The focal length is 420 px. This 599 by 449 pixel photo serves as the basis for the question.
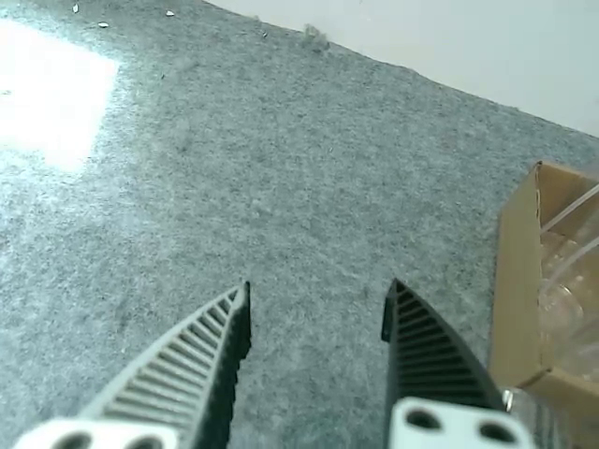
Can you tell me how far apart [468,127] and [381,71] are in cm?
8.0

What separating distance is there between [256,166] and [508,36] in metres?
0.27

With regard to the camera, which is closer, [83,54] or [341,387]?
[341,387]

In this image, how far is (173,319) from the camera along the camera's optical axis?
0.674 ft

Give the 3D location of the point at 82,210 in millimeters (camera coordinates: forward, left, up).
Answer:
(235, 119, 10)

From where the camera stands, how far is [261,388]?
19.2cm

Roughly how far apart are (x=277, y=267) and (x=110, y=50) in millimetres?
220

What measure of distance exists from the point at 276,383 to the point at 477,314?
0.11 metres

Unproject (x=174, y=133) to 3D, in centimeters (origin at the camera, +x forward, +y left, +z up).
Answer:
(27.4, 8.0, 6.1)

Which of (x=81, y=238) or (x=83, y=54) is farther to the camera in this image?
(x=83, y=54)

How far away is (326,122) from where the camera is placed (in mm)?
292

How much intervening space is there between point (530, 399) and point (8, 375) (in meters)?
0.24

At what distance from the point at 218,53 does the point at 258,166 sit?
0.388 feet

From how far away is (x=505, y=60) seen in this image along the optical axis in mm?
373

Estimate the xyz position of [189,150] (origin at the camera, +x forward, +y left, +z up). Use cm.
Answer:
(26.6, 6.8, 4.9)

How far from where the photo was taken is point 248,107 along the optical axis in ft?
0.96

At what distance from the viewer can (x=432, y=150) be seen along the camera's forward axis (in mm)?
284

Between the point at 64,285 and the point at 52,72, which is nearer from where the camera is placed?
the point at 64,285

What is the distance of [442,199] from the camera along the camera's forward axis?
10.26 inches

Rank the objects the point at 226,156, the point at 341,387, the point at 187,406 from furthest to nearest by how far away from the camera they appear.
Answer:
the point at 226,156 → the point at 341,387 → the point at 187,406

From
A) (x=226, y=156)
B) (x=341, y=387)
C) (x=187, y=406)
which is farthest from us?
(x=226, y=156)

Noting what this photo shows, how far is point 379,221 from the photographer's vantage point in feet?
0.81

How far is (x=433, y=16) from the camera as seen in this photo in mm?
373
